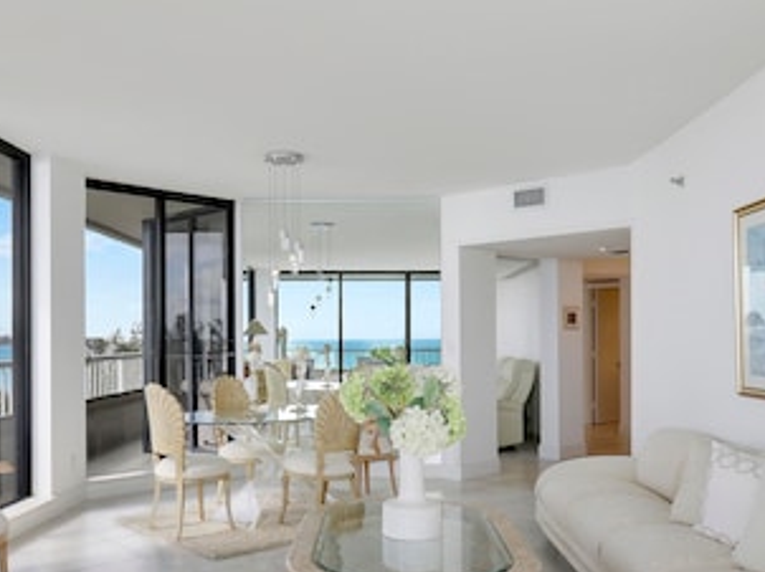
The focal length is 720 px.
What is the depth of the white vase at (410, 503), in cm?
283.4
